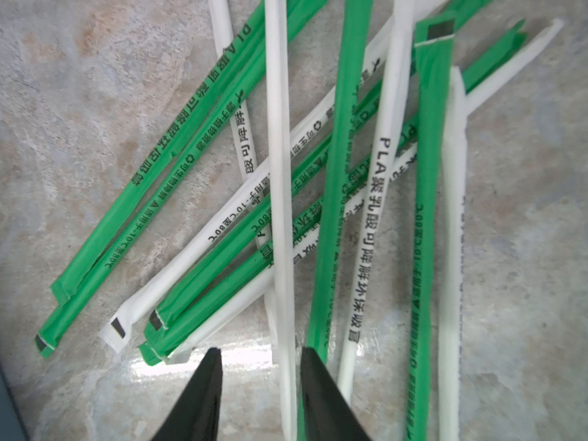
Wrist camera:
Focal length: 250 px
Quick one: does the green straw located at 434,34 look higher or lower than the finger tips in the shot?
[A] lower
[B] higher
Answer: B
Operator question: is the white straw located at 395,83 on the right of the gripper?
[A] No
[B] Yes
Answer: B
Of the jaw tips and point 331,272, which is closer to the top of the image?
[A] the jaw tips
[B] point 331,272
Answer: B
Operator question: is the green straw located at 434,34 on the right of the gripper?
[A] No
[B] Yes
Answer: B
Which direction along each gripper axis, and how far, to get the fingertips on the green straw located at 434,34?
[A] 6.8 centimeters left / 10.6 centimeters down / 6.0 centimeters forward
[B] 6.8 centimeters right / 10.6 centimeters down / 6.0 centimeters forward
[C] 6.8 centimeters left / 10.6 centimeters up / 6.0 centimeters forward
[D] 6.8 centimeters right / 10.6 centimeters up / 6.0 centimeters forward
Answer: D
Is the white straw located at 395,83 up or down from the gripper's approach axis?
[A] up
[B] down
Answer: A
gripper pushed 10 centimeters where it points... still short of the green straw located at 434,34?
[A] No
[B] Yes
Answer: A
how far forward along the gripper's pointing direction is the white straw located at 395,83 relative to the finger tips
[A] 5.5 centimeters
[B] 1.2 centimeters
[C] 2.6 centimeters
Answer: A
